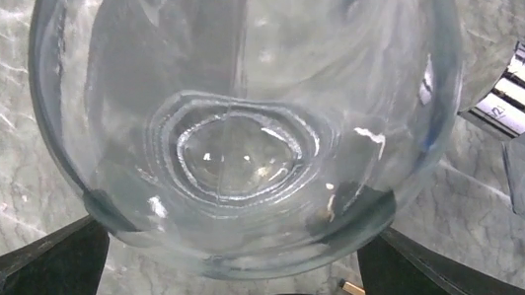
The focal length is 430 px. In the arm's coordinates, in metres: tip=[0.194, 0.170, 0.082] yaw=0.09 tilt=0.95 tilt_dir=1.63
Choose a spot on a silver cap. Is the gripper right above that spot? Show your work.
Silver cap: at (521, 95)
Where the gripper would land: (230, 221)
Offset right in the image ≈ 0.101 m
Offset up in the image ≈ 0.046 m
Image right, in the arm's axes = (cos(yaw), sin(yaw)) = (cos(0.09), sin(0.09)) = (0.996, 0.090)
Image up, in the arm's axes = (-sin(yaw), cos(yaw)) = (-0.090, 0.996)
Move = offset right × image right + offset up × image up = 0.101 × (0.996, 0.090) + 0.046 × (-0.090, 0.996) = (0.096, 0.055) m
New position = tip + move = (0.194, 0.170) + (0.096, 0.055) = (0.290, 0.225) m
Length of the move = √(0.096² + 0.055²) = 0.111 m
Lined up (within 0.02 m)? 0.111 ≥ 0.02, so no
